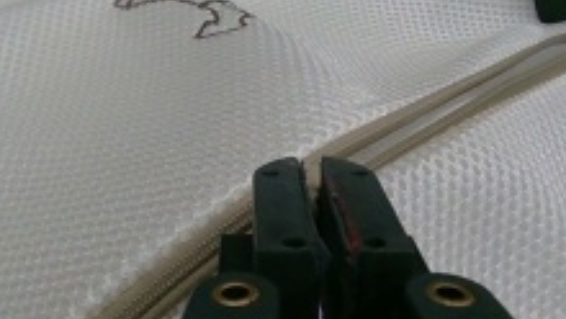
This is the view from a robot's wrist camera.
[INFO] nearest to cam (point column 307, row 9|point column 299, row 271): Point column 299, row 271.
[INFO] range to point column 487, row 11: 0.279m.
[INFO] distance camera to point column 526, row 24: 0.274m.
[INFO] point column 487, row 11–point column 299, row 271 distance: 0.240m.
[INFO] distance from point column 526, row 24 to point column 307, row 9: 0.105m.
